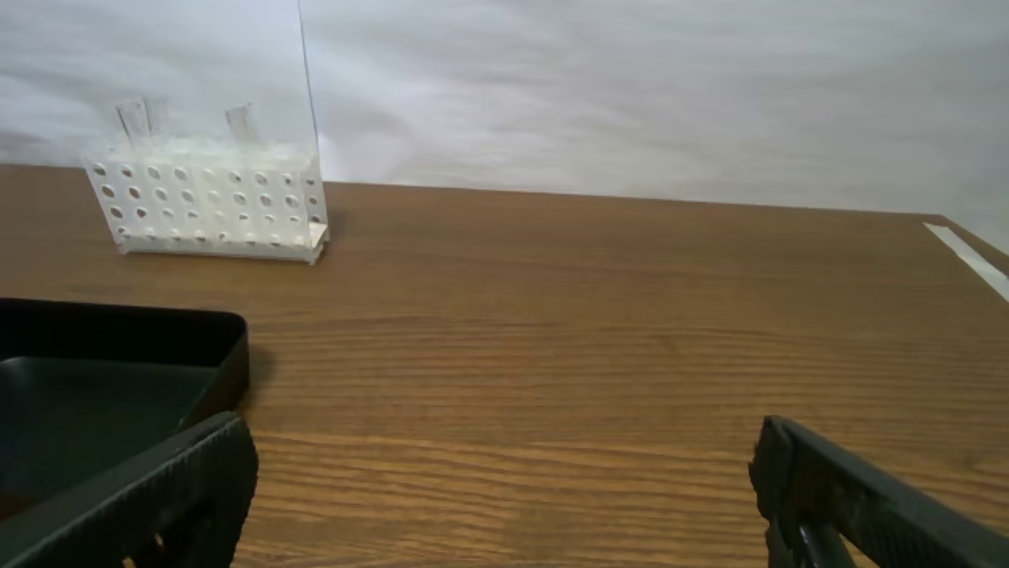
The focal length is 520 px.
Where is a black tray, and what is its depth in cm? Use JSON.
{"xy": [117, 371], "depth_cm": 33.7}
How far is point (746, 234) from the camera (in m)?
0.565
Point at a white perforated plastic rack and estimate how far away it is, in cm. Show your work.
Position in the image: (197, 196)
Edge pixels: (89, 174), (322, 187)
Size in the image = sqrt((322 - 89)^2 + (187 - 174)^2) = 233 px
True size: about 19.0 cm
Distance from the camera = focal length * true size / size in the image = 520 * 19.0 / 233 = 42.4 cm
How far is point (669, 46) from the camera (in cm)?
53.2
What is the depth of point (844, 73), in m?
0.538
